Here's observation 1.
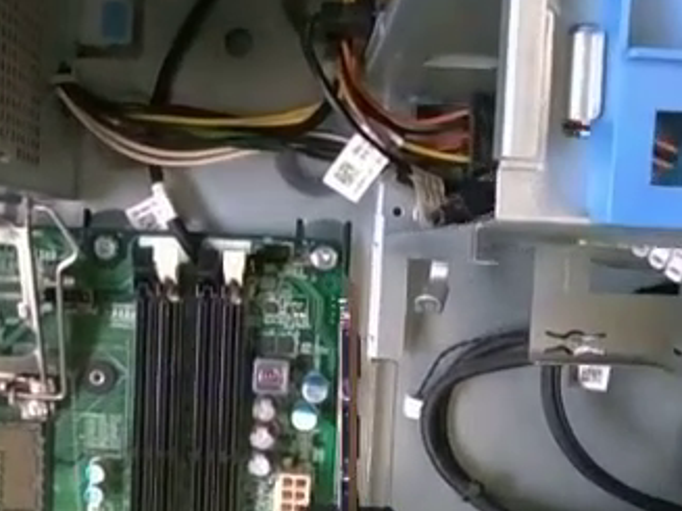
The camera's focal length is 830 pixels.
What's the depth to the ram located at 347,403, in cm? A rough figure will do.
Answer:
~28 centimetres
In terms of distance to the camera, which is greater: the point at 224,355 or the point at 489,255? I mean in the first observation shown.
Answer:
the point at 224,355
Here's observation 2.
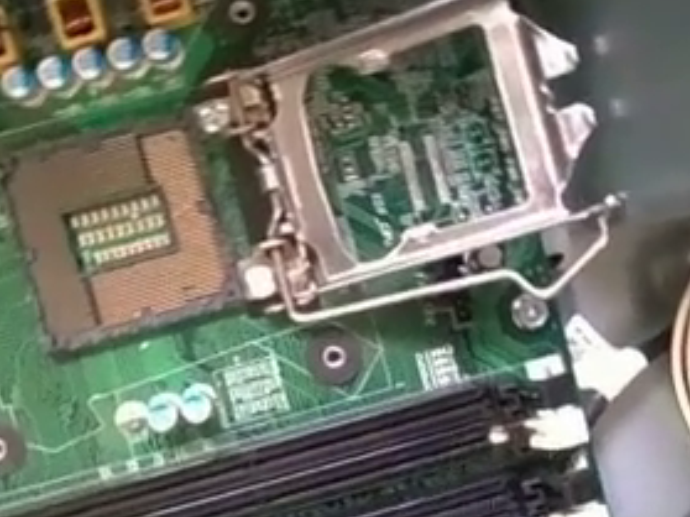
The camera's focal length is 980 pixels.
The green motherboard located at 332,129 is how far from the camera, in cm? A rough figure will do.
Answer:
~21 centimetres
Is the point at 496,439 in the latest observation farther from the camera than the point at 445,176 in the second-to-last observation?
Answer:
no
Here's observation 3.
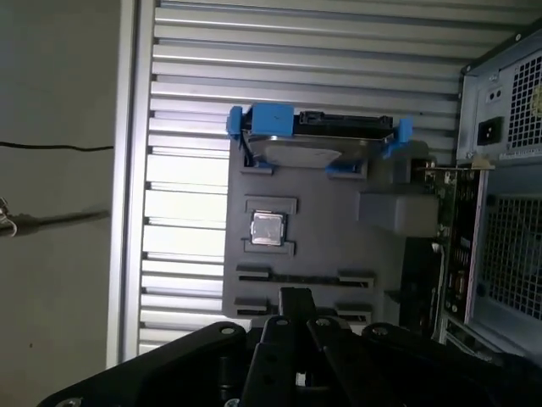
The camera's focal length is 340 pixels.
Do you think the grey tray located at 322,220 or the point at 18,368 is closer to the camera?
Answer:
the grey tray located at 322,220
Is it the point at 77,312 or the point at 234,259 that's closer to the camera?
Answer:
the point at 234,259
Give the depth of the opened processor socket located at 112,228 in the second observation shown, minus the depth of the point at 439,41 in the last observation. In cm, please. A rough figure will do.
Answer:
-16 centimetres
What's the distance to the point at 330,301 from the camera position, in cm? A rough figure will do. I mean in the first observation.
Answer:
~27 centimetres
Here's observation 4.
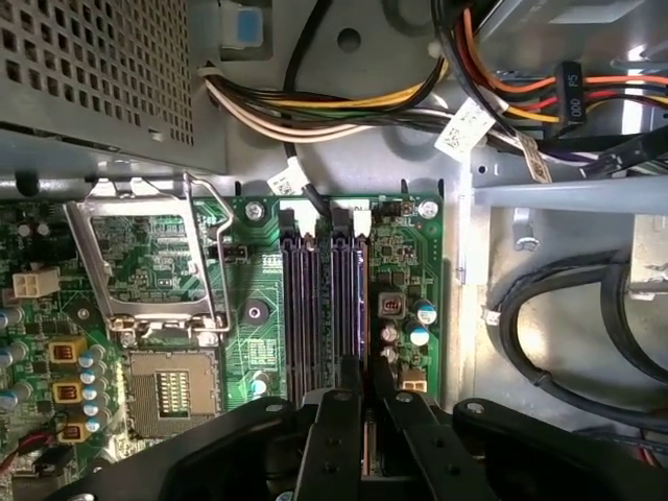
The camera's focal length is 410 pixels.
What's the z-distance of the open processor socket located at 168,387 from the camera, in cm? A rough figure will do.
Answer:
~18 centimetres
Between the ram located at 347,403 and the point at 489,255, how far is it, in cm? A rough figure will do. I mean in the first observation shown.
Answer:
~14 centimetres
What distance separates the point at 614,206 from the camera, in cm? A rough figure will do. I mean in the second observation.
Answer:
~19 centimetres
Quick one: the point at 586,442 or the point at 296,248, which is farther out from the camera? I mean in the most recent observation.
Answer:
the point at 296,248
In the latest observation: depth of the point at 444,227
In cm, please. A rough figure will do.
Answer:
~18 centimetres
